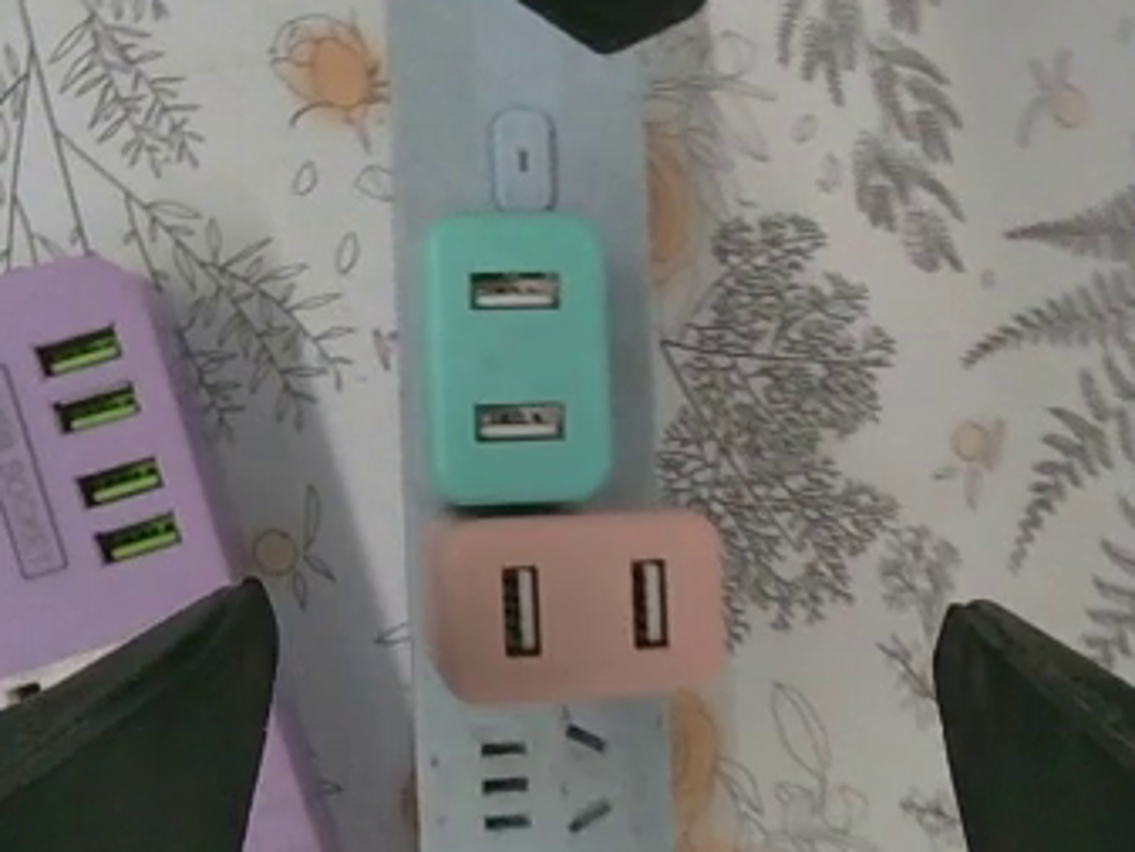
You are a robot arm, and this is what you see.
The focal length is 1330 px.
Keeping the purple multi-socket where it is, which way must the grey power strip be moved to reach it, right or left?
left

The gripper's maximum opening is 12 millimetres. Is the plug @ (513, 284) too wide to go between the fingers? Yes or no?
yes

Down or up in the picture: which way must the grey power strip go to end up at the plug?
up

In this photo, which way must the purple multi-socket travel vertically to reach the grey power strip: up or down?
down

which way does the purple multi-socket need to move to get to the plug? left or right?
right

